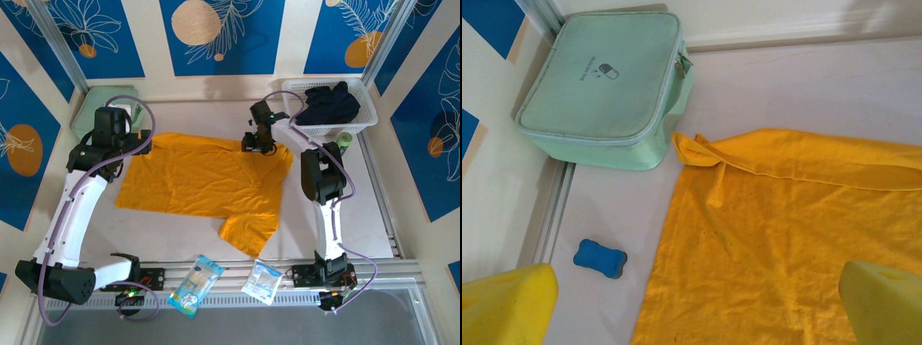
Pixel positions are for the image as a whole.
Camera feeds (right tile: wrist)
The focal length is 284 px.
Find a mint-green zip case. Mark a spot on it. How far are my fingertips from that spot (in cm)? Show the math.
Where the fingertips would meet: at (697, 277), depth ≈ 9.4 cm
Mint-green zip case: at (606, 79), depth ≈ 43.0 cm
Forward = object depth - fingertip depth = 43.0 - 9.4 = 33.6 cm
Right of the fingertips ≈ -13.3 cm
Down from the fingertips ≈ -17.6 cm
Straight-line distance = sqrt(forward^2 + right^2 + down^2) = sqrt(33.6^2 + (-13.3)^2 + (-17.6)^2) = 40.2 cm
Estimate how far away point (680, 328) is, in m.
0.349
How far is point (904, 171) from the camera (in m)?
0.377
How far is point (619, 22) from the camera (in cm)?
47.3
